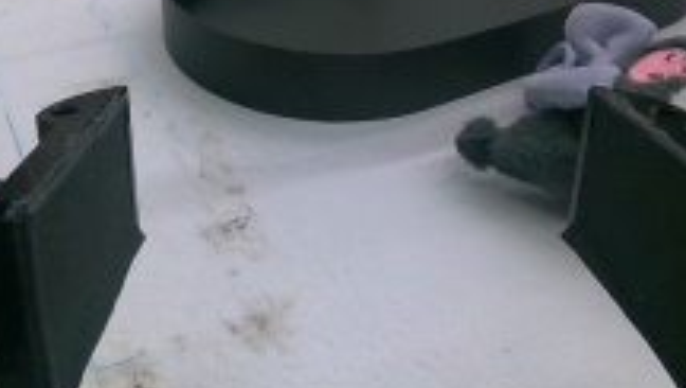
The camera's distance to pixel [296, 367] comes out to 184 mm.
Measured from the camera, pixel [487, 205] is 236 mm away.
Relative to the camera, pixel [284, 208] sits at a depth of 228 mm.
distance from pixel [519, 221] to pixel [487, 205] is roughly 11 mm
The camera is separated from pixel [519, 221] by 231 mm.
